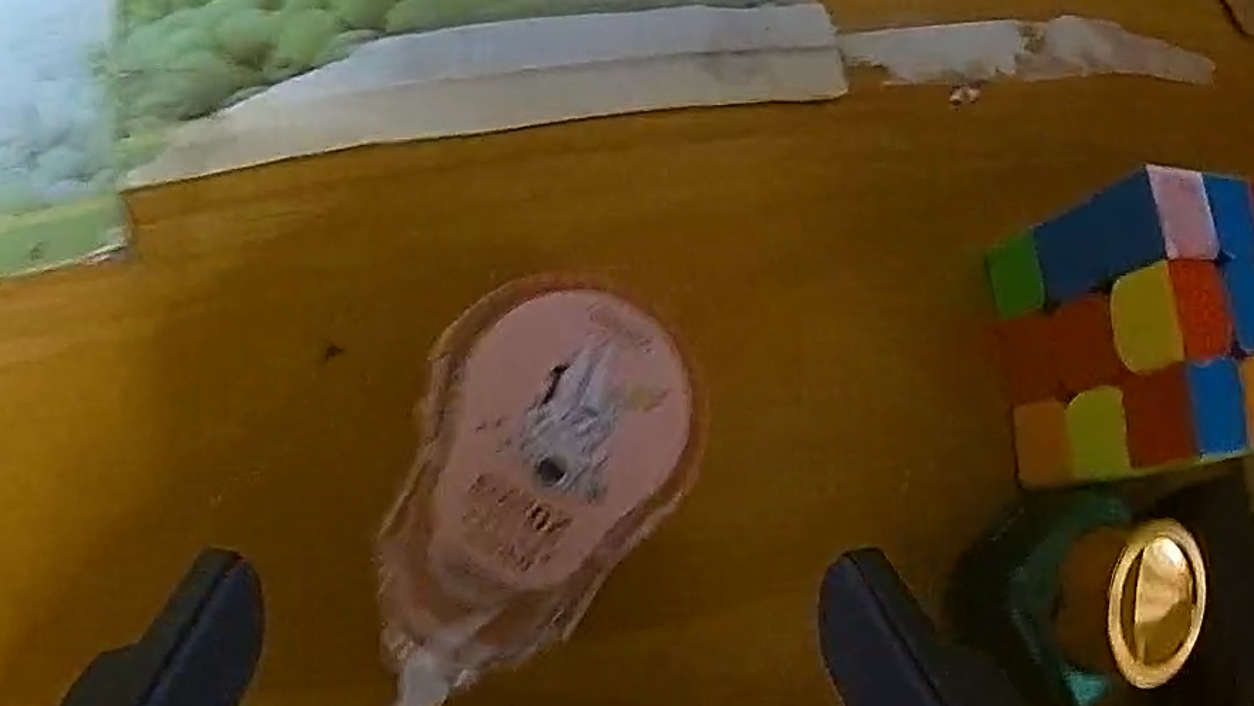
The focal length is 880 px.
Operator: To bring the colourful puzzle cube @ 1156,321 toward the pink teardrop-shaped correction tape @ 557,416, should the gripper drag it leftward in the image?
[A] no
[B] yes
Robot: [B]
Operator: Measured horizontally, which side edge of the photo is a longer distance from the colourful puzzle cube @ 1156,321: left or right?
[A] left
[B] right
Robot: [A]
